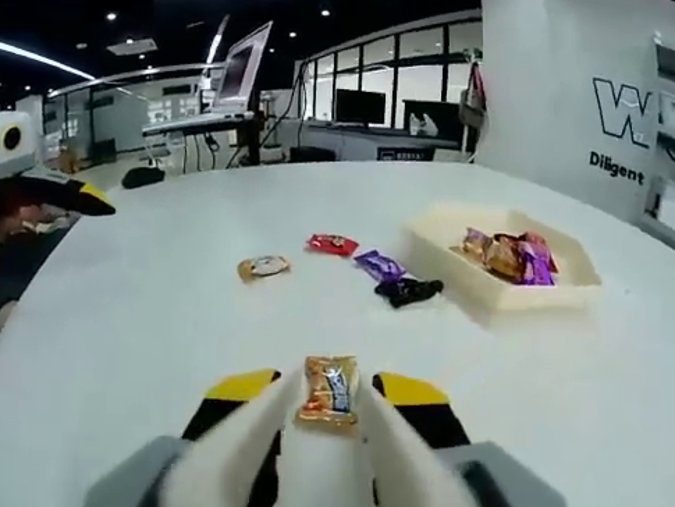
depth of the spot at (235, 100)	24.3 in
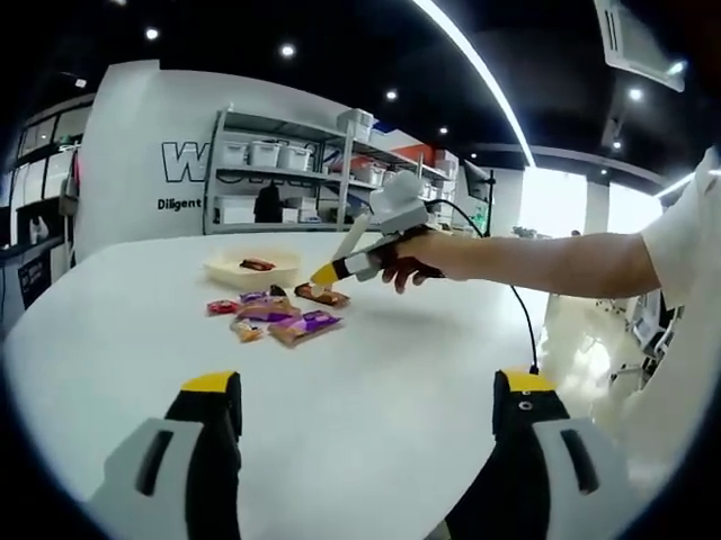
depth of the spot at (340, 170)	117.3 in
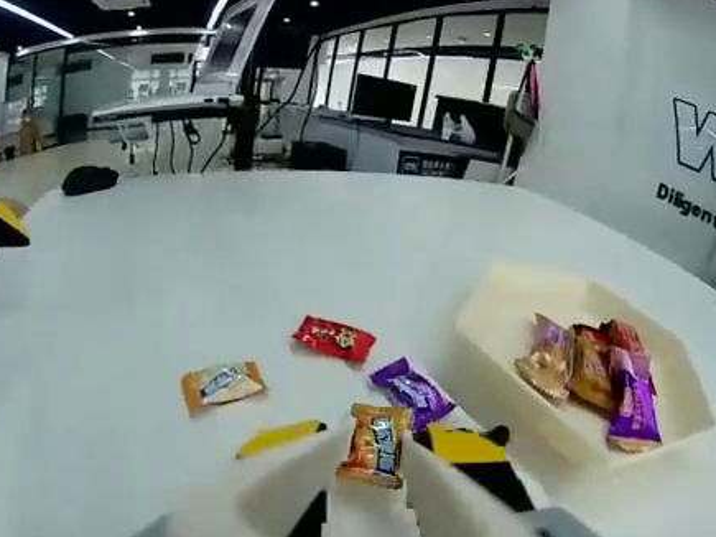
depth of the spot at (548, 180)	83.1 in
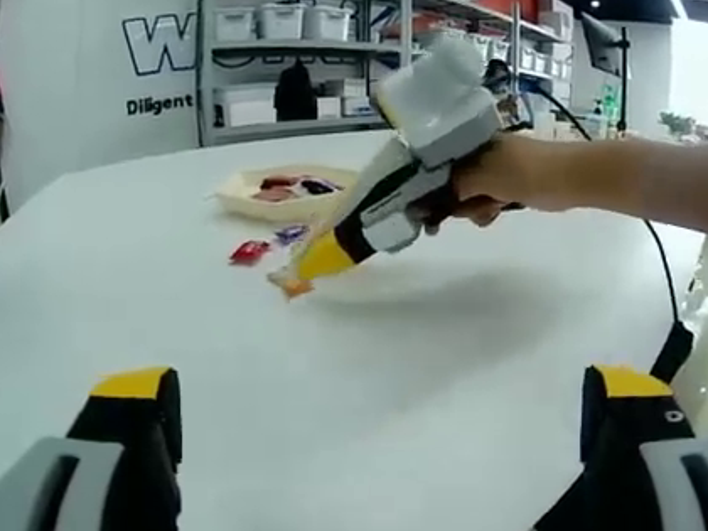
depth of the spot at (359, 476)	6.0 in
